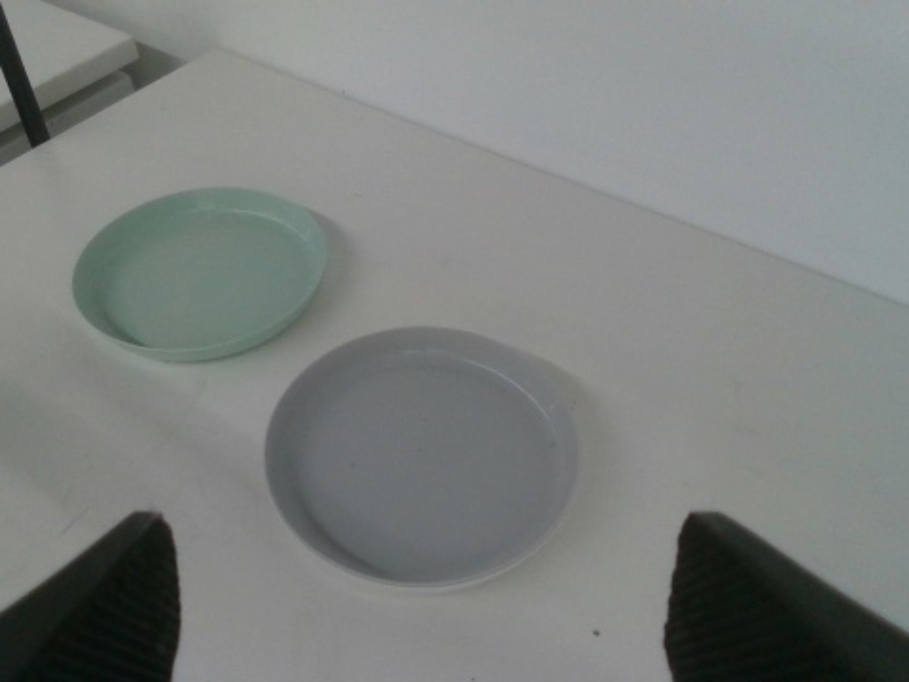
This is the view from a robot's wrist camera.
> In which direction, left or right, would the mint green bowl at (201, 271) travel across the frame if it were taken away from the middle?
left
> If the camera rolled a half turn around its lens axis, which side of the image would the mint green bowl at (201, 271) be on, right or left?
right
